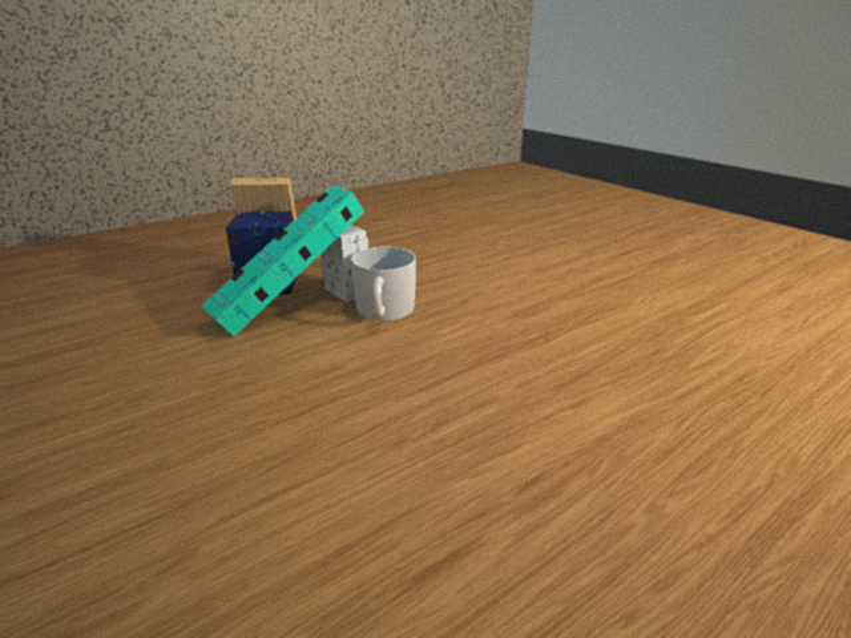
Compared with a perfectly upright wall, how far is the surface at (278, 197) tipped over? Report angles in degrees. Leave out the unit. 14
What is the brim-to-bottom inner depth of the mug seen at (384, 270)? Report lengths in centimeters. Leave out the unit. 6
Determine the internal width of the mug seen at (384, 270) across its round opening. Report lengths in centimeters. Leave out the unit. 7
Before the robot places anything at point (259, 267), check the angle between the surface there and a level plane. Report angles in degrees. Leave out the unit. 31
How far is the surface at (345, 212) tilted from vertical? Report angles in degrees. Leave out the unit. 1
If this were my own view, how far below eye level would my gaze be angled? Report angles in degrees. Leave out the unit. 28
